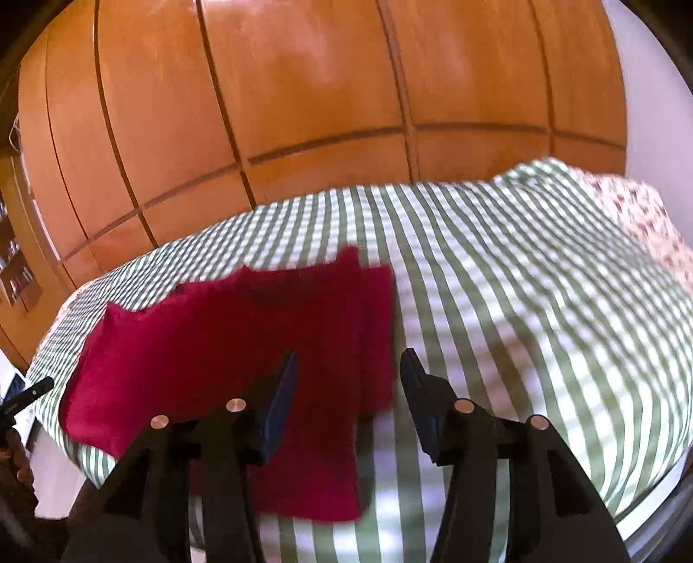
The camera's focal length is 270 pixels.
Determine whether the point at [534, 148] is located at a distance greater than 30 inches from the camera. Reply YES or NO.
NO
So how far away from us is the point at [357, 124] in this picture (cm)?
47.5 centimetres
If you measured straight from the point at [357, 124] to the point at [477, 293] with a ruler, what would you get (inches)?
17.0 inches
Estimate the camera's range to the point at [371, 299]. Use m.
0.255 metres
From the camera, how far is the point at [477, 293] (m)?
0.248 metres
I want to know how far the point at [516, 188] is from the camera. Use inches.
16.4 inches
